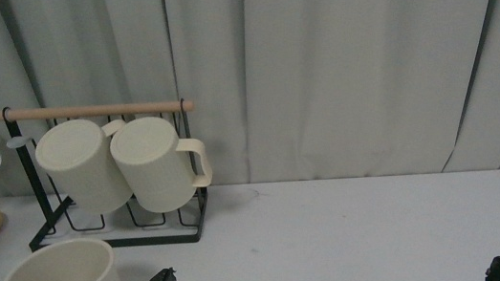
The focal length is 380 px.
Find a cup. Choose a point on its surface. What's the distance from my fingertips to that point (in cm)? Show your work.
Where the fingertips would meet: pixel (314, 270), depth ≈ 10.0 cm
Cup: pixel (148, 152), depth ≈ 42.1 cm
Forward = object depth - fingertip depth = 42.1 - 10.0 = 32.1 cm
Right of the fingertips ≈ -15.8 cm
Down from the fingertips ≈ -5.9 cm
Straight-line distance = sqrt(forward^2 + right^2 + down^2) = sqrt(32.1^2 + (-15.8)^2 + (-5.9)^2) = 36.3 cm
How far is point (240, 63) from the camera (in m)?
0.510
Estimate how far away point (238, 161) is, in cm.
60.8
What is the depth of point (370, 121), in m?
0.581
